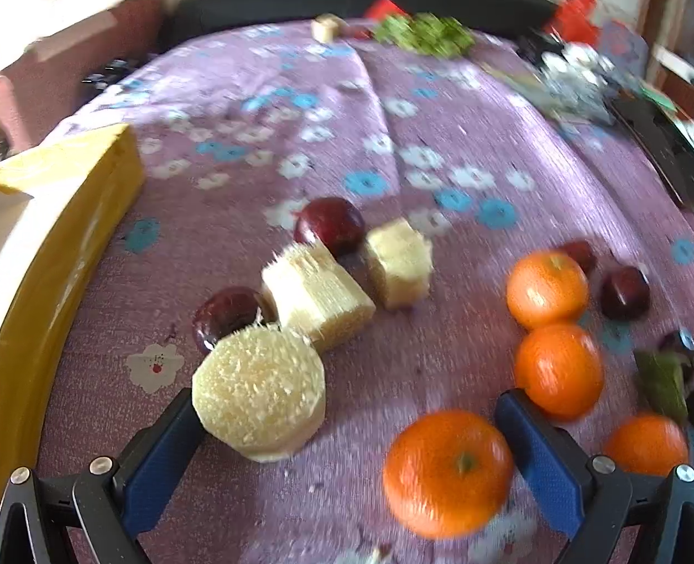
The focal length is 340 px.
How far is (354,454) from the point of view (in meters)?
0.101

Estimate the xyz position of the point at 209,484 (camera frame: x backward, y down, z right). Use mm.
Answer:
(-93, 67, -47)

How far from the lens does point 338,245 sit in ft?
0.443

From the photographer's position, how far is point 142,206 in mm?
179

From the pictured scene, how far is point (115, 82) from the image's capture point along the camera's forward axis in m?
0.917

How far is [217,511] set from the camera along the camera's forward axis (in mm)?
87

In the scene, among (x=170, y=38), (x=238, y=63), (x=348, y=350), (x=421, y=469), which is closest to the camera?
(x=421, y=469)

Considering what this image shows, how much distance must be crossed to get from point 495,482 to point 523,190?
0.170 m

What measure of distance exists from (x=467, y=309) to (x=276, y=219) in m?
0.100

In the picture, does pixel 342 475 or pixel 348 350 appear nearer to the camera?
pixel 342 475

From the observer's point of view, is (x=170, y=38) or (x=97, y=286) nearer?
(x=97, y=286)

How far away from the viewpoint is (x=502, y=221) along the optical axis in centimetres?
16.5

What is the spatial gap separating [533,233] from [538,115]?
0.130 metres

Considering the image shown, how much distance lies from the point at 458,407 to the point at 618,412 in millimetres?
75

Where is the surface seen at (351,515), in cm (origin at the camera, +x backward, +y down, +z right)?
(-8.8, 7.3, 0.1)

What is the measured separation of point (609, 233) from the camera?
0.153 metres

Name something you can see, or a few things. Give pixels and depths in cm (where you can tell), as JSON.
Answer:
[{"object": "orange", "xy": [445, 473], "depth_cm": 7.2}, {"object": "yellow box", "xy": [24, 252]}]

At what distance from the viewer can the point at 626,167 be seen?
0.662ft
